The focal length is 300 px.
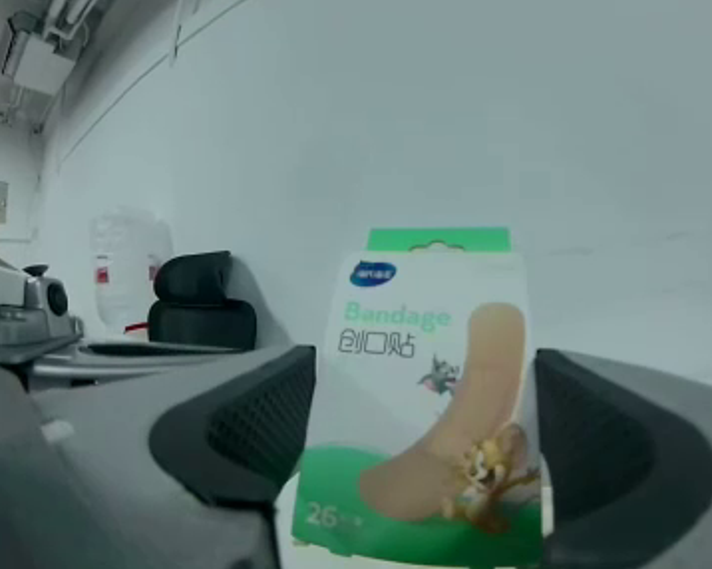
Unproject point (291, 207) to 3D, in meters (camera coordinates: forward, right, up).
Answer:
(0.838, -0.186, 0.207)

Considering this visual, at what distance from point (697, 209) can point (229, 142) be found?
131.4 cm

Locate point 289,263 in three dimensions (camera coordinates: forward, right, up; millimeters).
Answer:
(868, -187, 55)

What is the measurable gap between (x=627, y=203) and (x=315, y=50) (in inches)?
36.61

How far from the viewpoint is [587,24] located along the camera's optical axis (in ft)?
1.20

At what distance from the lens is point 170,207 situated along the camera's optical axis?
1.17m

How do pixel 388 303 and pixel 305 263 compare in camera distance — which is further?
pixel 305 263

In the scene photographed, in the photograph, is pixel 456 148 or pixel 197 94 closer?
pixel 456 148

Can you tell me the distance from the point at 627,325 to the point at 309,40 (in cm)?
113.7

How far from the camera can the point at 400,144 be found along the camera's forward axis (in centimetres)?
65.1

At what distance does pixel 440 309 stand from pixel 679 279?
67.1 centimetres

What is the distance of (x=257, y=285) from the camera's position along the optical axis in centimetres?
94.4

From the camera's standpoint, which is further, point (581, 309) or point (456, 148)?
point (456, 148)

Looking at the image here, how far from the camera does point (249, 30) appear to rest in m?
0.86

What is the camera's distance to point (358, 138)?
0.70m

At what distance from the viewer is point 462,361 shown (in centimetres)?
8.8

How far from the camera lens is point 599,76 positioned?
390 mm
